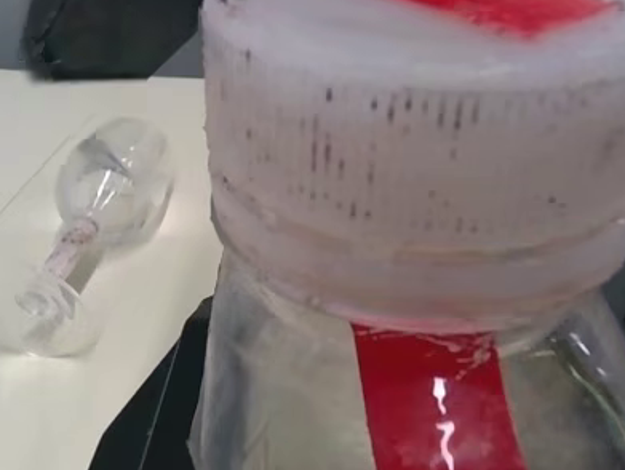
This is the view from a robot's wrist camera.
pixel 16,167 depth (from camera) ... 0.44 m
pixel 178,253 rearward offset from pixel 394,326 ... 0.31 m
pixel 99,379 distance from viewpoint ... 0.29 m
